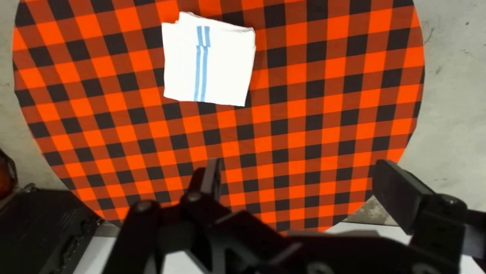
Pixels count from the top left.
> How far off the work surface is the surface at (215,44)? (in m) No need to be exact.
0.04
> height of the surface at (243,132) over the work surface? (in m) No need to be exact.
0.00
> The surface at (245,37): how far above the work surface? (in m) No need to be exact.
0.04
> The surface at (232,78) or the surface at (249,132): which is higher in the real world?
surface at (232,78)
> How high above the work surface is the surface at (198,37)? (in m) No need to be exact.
0.04
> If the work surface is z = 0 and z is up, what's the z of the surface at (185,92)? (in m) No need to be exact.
0.04
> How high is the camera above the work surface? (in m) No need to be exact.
0.58
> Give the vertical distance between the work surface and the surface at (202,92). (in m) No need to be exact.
0.04
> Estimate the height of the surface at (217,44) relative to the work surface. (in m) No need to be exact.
0.04
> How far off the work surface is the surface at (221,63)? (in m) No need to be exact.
0.04
